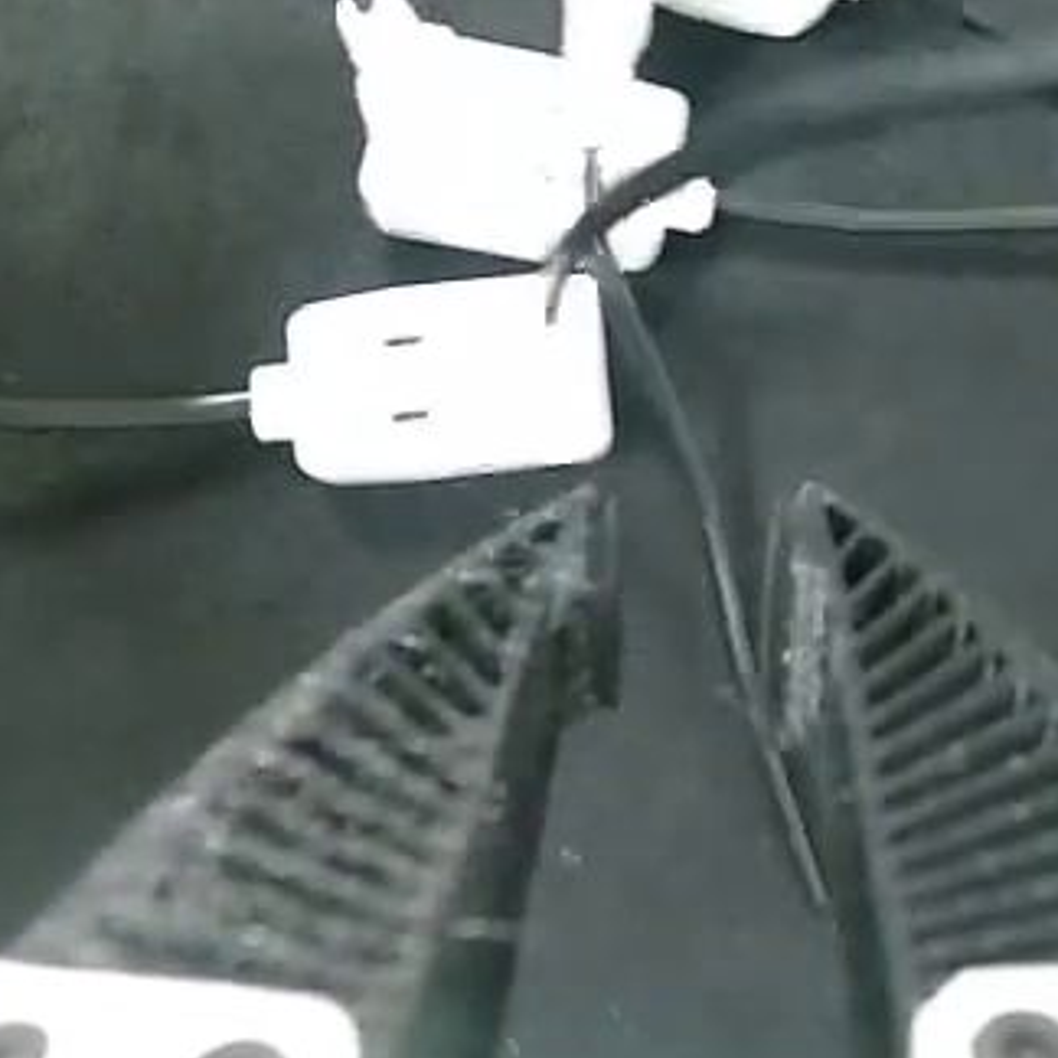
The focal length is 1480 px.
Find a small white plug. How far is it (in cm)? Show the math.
Pixel: (416, 383)
Endpoints: (253, 400), (604, 365)
Size in pixels = √((604 − 253)² + (400 − 365)²) = 353 px
Real size ≈ 5.5 cm
Distance from the camera = focal length × real size ÷ size in pixels = 1480 × 5.5 ÷ 353 = 23.1 cm
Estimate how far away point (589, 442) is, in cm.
23.4
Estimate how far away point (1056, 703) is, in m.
0.102
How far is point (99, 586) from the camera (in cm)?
24.2
